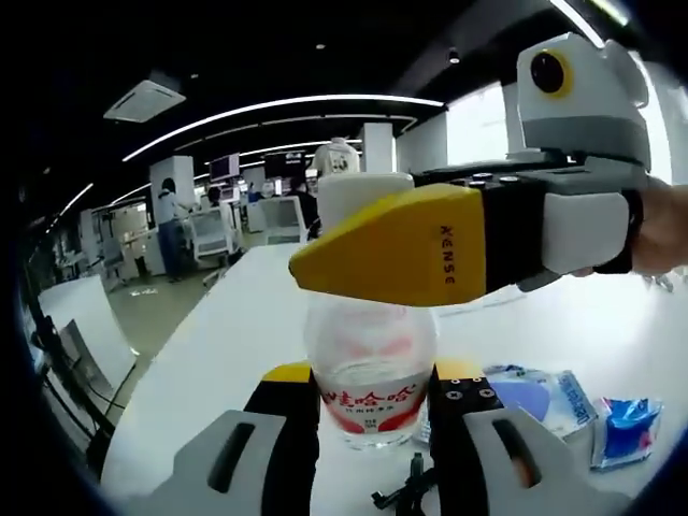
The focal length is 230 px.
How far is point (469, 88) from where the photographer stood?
8.815 feet

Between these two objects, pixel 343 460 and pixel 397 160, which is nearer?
pixel 343 460

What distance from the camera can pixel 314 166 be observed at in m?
2.324

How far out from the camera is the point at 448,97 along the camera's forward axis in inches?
129.07

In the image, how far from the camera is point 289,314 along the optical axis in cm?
40.6

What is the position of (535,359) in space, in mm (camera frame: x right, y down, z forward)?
(247, 138, 242)

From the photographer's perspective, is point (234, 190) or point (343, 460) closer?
point (343, 460)

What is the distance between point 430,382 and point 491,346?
263 millimetres

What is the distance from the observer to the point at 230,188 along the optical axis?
264.1cm

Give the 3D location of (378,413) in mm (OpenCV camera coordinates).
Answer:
(5, 62, 80)

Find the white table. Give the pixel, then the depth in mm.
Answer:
(226, 355), 287 mm

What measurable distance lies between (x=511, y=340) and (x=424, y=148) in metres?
5.428

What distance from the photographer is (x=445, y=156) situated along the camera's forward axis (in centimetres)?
401.9

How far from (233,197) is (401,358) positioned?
11.071 feet

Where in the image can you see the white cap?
(363,199)

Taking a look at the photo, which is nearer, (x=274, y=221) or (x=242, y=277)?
(x=242, y=277)

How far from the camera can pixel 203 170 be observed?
14.082 ft

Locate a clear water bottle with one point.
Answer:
[371, 366]

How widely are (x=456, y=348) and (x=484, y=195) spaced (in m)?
0.306

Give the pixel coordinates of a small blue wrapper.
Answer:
(629, 419)

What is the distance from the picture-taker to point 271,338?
336 mm

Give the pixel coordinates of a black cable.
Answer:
[403,495]
